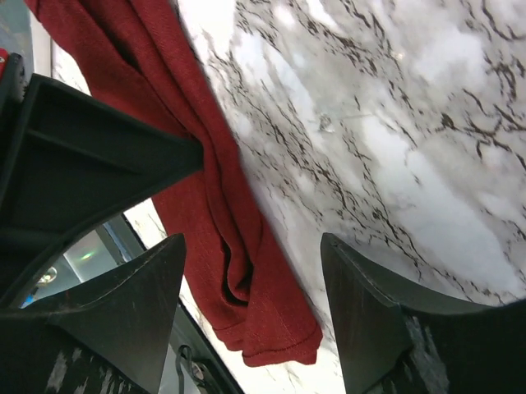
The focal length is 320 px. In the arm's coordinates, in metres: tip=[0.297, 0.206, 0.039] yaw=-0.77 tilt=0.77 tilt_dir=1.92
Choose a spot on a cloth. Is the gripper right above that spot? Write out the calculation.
Cloth: at (128, 45)
Spot straight below the gripper: (285, 217)
Error right in the image ≈ -0.090 m
Error up in the image ≈ 0.076 m
Image right, in the arm's axes = (cos(yaw), sin(yaw)) = (cos(-0.77), sin(-0.77)) = (0.718, -0.696)
Image up, in the arm's axes = (-sin(yaw), cos(yaw)) = (0.696, 0.718)
Move = error right * image right + error up * image up = -0.090 * (0.718, -0.696) + 0.076 * (0.696, 0.718) = (-0.012, 0.117) m
Target = tip + move = (0.297, 0.206) + (-0.012, 0.117) = (0.285, 0.323) m
Distance to move = sqrt((-0.012)^2 + 0.117^2) = 0.118 m
Lined up (within 0.02 m)? 0.118 >= 0.02, so no
